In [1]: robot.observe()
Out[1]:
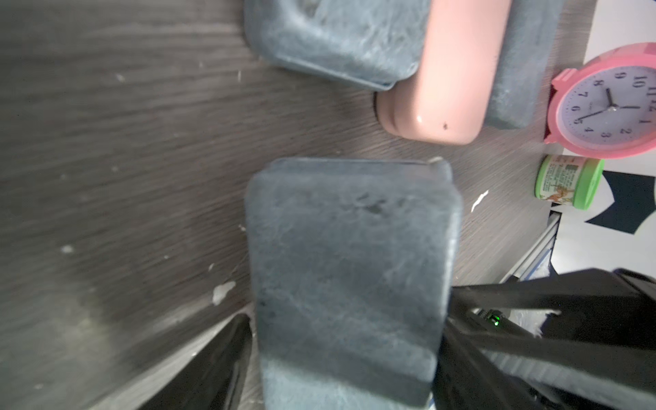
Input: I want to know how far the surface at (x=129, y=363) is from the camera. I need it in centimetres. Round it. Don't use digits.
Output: eight centimetres
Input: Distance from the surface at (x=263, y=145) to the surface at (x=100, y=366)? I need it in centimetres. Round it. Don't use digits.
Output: nine centimetres
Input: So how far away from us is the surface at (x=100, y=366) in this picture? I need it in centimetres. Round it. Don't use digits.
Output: eight centimetres
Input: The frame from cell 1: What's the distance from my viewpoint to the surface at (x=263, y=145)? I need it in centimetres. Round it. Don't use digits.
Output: nine centimetres
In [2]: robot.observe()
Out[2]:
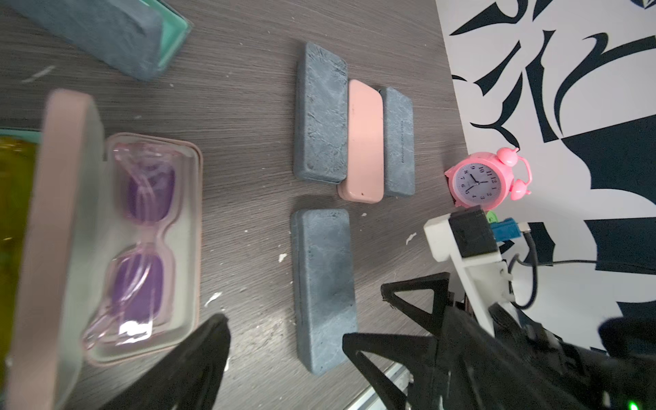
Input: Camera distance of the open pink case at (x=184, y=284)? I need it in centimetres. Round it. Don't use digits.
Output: twenty-one centimetres
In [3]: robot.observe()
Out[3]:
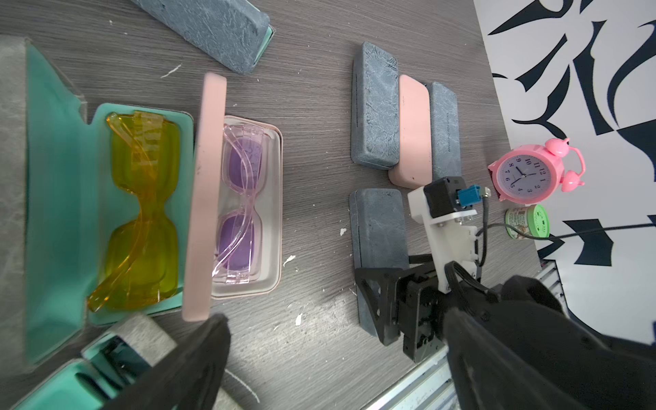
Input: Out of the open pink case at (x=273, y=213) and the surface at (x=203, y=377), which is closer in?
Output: the surface at (x=203, y=377)
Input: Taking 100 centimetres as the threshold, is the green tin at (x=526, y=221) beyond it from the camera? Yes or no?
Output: no
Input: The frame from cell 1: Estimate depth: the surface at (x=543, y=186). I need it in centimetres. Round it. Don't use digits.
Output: thirty-two centimetres
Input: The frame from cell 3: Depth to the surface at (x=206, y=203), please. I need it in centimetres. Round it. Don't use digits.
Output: fifteen centimetres
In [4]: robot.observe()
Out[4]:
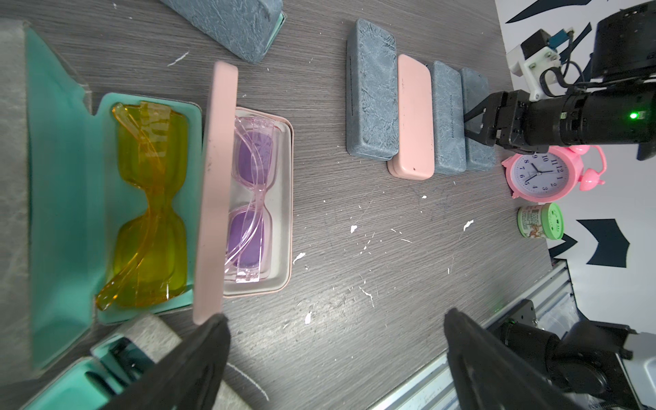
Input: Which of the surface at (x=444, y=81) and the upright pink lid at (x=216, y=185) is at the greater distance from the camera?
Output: the surface at (x=444, y=81)
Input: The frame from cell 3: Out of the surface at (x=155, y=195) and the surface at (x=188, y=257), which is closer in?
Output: the surface at (x=188, y=257)
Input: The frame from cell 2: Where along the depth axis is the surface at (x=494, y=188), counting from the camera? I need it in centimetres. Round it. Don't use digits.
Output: forty-four centimetres
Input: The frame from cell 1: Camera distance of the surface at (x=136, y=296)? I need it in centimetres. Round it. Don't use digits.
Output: eight centimetres
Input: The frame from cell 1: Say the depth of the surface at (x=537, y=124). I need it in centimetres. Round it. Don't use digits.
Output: twenty-eight centimetres
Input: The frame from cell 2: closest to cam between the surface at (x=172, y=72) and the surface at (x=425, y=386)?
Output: the surface at (x=425, y=386)
